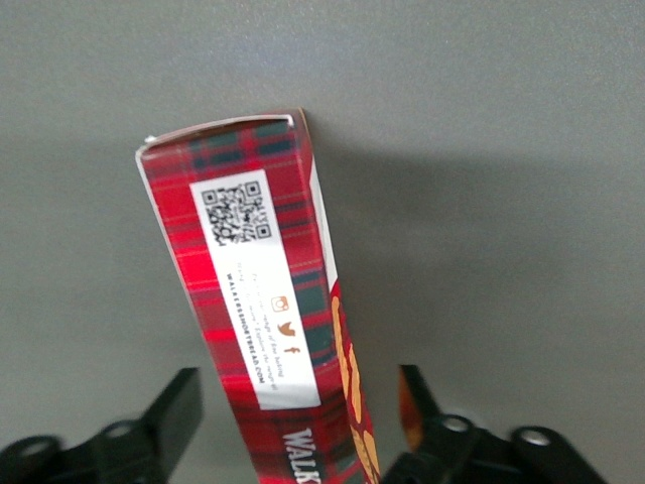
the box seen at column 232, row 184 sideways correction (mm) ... 12 left
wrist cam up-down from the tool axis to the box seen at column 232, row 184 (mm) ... 78 up
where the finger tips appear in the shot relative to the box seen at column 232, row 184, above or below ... below
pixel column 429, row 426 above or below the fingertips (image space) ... below
